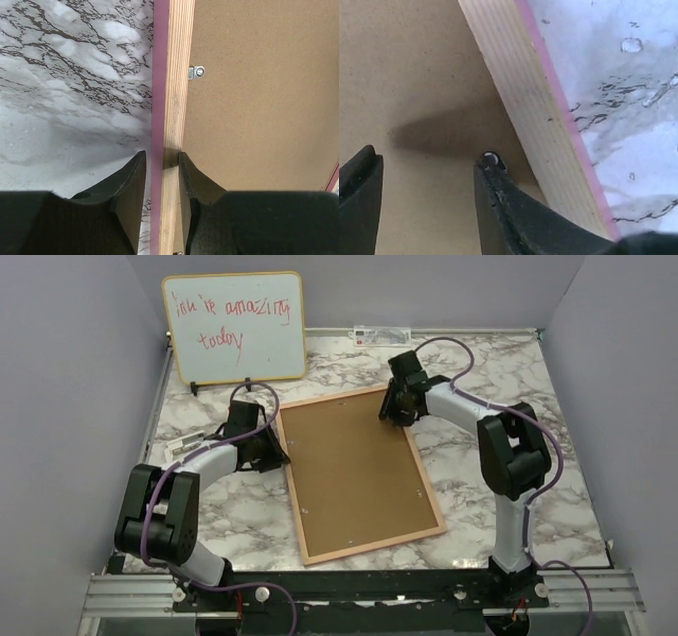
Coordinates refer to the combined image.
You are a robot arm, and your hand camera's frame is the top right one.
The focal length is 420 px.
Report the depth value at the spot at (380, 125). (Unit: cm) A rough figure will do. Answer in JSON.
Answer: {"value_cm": 16}
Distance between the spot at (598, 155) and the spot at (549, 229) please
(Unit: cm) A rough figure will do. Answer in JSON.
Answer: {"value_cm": 7}
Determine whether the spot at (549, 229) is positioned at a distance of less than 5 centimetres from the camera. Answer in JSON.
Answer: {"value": false}
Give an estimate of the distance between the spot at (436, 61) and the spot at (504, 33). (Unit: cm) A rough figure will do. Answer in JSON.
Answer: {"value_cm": 3}
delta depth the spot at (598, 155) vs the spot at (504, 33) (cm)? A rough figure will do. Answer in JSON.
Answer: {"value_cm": 3}
